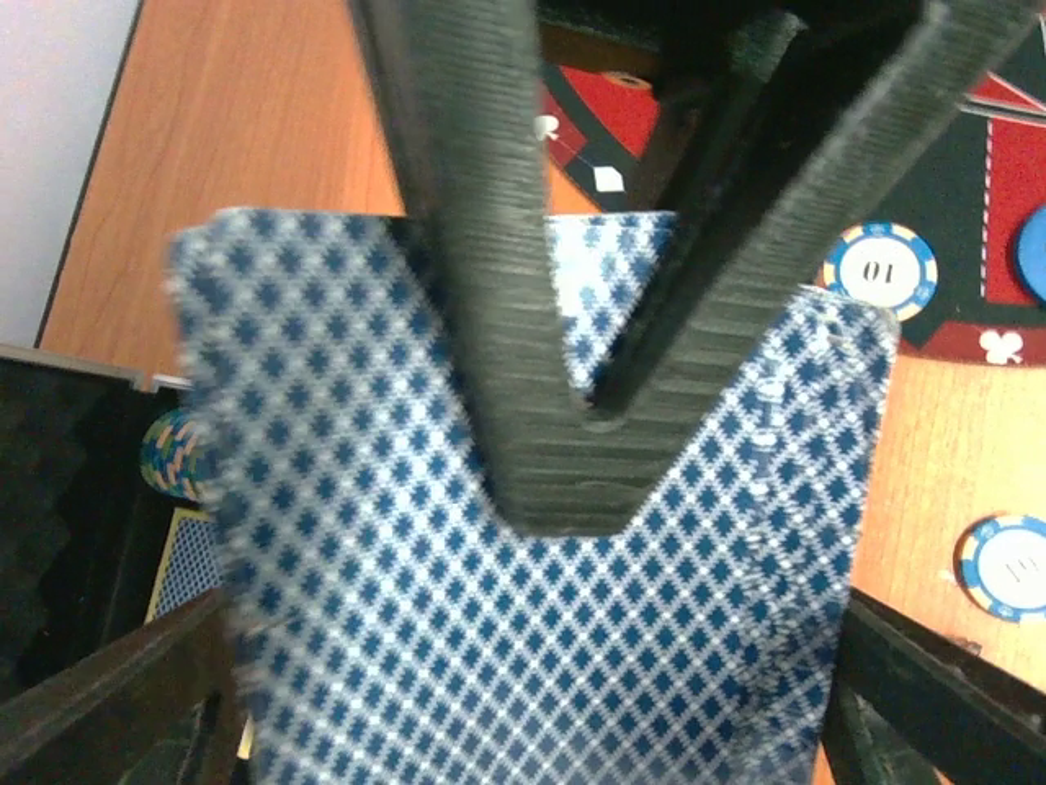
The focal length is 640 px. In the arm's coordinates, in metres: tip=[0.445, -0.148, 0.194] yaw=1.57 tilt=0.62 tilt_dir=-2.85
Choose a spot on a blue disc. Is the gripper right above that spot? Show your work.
Blue disc: at (1033, 236)
Where the gripper would land: (526, 628)
Gap right in the picture: about 0.167 m
Gap up in the picture: about 0.120 m
Picture right, in the arm's axes = (cos(yaw), sin(yaw)) = (cos(1.57), sin(1.57)) = (0.001, 1.000)
Picture up, in the arm's axes = (-sin(yaw), cos(yaw)) = (-1.000, 0.001)
Move = gap right * picture right + gap up * picture up = 0.167 * (0.001, 1.000) + 0.120 * (-1.000, 0.001) = (-0.120, 0.167) m
Goal = tip + move = (0.445, -0.148) + (-0.120, 0.167) = (0.325, 0.019) m
Distance to move = sqrt((-0.120)^2 + 0.167^2) = 0.206 m
Lined up (within 0.02 m)? 0.206 >= 0.02, so no
